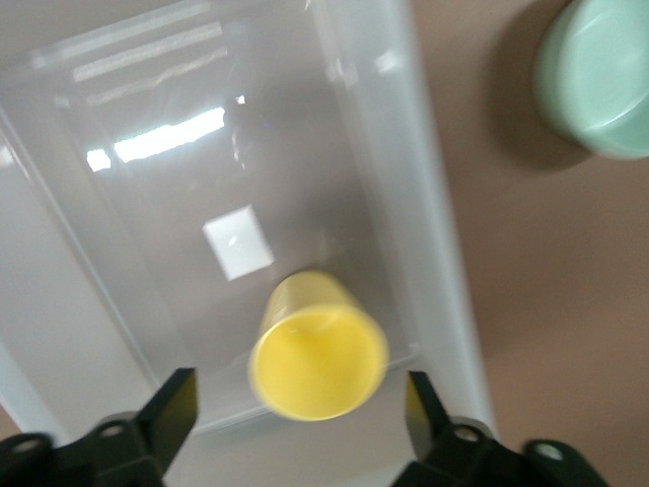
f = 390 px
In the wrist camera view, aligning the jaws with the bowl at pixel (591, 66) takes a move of 19.5cm right and 17.9cm up.
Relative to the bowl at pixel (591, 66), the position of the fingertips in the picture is lower.
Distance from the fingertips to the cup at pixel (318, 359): 11.7cm.
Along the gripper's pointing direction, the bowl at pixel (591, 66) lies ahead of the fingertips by 12.5cm.
